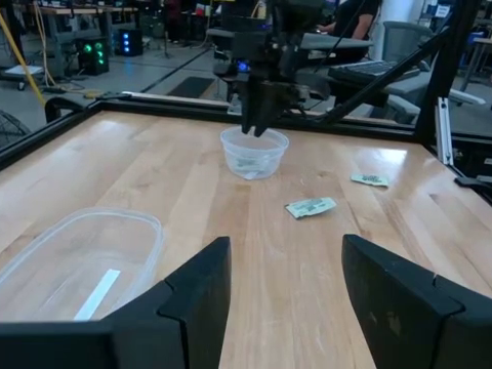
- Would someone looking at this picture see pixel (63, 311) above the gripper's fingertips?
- No
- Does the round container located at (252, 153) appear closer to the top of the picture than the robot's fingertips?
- Yes
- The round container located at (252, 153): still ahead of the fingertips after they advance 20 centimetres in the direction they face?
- Yes
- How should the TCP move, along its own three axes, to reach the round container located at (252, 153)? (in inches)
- Left by 0.5 inches, down by 2.5 inches, forward by 15.1 inches
